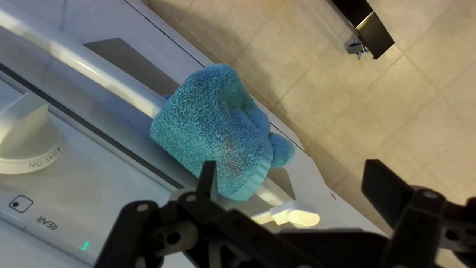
Width of the blue terry towel near (x=215, y=130) please.
Around 11.7 cm, I'd say.

Could you estimate how far the white oven-door handle near (x=93, y=69) is from the camera?
Looks like 23.5 cm.

Depth estimate for the blue terry towel near (x=215, y=130), please.
Close to 25.2 cm.

